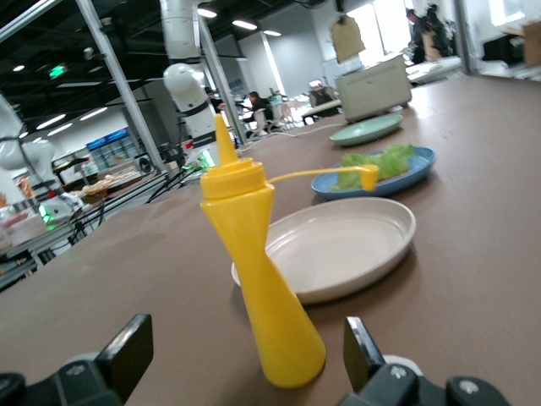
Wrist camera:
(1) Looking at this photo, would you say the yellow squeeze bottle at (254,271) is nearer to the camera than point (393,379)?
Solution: Nope.
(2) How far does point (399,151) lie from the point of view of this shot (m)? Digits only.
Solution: 0.491
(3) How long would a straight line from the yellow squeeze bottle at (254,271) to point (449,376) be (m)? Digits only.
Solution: 0.125
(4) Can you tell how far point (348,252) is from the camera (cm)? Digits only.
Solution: 34.3
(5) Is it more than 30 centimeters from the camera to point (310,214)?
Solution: Yep.
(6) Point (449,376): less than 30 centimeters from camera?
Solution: Yep.
